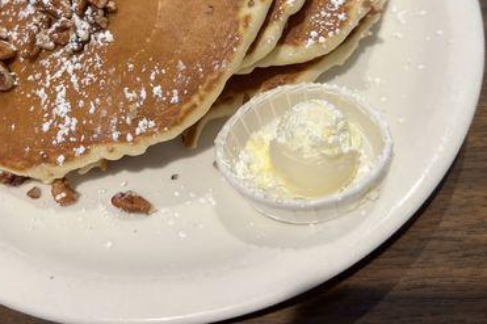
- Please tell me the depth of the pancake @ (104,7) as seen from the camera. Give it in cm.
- In this image, the depth of the pancake @ (104,7) is roughly 35.4 centimetres.
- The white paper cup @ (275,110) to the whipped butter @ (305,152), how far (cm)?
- The real-world distance between the white paper cup @ (275,110) and the whipped butter @ (305,152) is approximately 3.0 centimetres.
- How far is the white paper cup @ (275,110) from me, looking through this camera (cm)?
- The distance between the lens and the white paper cup @ (275,110) is 34.8 centimetres.
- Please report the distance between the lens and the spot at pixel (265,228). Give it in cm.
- The range from the camera to the spot at pixel (265,228) is 33.5 centimetres.
